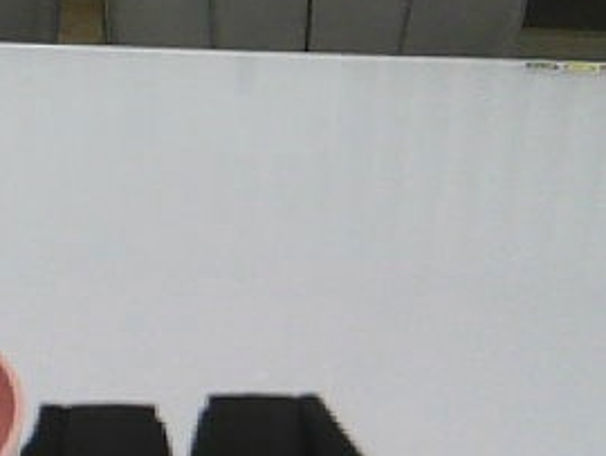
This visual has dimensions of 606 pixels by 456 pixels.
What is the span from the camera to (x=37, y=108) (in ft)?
2.465

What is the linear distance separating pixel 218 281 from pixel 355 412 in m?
0.119

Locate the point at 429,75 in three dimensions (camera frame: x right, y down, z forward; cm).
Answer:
(9.5, -11.6, 85.6)

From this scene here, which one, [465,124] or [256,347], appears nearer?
[256,347]

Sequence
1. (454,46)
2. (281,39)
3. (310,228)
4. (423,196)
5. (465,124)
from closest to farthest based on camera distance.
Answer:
(310,228) < (423,196) < (465,124) < (454,46) < (281,39)

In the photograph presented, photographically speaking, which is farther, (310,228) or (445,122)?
(445,122)

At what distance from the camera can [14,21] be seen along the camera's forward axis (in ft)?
4.152

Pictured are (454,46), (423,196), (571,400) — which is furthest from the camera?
(454,46)

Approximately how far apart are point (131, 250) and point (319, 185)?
14.0cm

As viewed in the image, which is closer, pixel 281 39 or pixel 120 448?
pixel 120 448

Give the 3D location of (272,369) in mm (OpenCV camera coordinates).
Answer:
(-13, 60, 477)

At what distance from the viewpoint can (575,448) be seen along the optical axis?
44.4 centimetres

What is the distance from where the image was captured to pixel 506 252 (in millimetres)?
590

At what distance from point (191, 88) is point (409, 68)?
17.7 cm

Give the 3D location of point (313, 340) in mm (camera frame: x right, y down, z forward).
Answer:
(4, 50, 500)

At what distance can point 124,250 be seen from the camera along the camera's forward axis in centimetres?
56.7

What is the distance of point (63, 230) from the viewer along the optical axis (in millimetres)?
584

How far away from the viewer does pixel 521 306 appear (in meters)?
0.542

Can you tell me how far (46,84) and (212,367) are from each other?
397 mm

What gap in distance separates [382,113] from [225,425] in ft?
2.230

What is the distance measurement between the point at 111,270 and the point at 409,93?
34.1cm

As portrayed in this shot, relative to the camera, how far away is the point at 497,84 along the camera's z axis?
2.768 ft

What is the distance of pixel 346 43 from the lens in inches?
51.59
